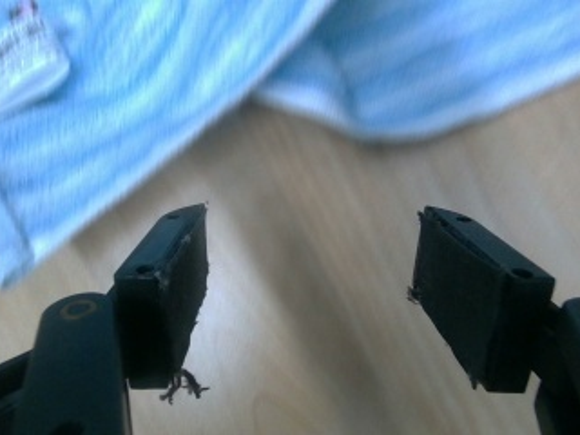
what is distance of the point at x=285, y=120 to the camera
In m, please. 0.147 m
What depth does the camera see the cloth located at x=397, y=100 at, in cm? 14.7 cm
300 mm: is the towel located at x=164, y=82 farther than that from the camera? no
